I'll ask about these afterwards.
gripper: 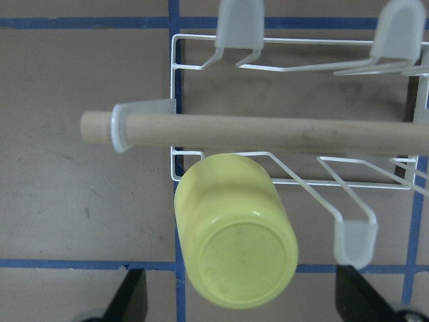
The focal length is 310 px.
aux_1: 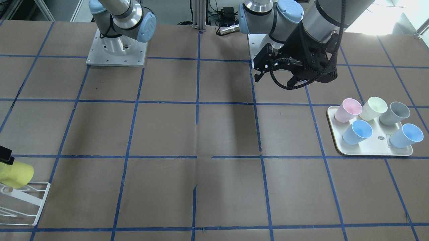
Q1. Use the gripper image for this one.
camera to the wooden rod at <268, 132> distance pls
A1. 12.2 centimetres.

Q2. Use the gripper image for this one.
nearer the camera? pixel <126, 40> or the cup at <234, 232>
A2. The cup at <234, 232>.

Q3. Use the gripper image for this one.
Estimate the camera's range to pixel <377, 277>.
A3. 32.3 centimetres.

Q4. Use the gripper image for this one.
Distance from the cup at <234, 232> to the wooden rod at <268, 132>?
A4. 5.2 centimetres.

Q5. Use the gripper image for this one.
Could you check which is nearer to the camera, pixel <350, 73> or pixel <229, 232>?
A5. Pixel <229, 232>.

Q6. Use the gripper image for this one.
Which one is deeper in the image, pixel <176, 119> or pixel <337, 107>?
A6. Pixel <337, 107>.

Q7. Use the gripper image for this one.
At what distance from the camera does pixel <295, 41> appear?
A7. 27.9 centimetres.

